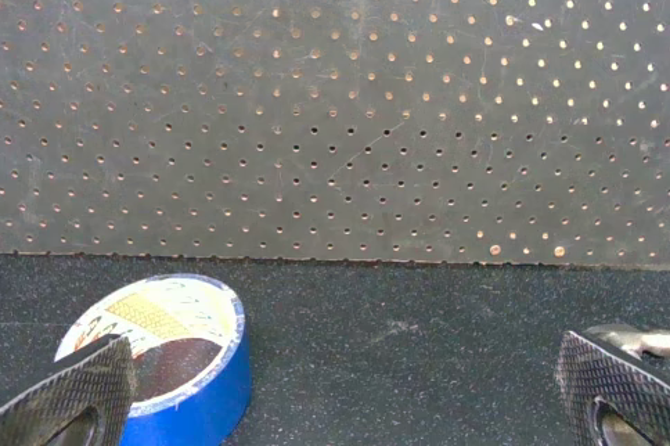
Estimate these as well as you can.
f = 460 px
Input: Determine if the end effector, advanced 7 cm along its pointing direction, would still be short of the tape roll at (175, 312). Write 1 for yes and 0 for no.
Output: 1
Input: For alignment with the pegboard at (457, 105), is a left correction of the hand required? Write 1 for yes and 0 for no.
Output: 0
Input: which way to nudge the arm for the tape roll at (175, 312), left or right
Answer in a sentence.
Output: Relative to my fingers, the tape roll at (175, 312) is on my left.
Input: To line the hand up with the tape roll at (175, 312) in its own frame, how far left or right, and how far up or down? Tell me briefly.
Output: Move the gripper 10.7 cm left and 11.6 cm down.
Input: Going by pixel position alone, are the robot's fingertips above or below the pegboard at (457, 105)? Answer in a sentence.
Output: The robot's fingertips appear below the pegboard at (457, 105) in the picture.
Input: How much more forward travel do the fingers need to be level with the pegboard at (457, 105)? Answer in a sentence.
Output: Looking down the gripper's axis, the fingertips are behind the pegboard at (457, 105) by 23.4 cm.
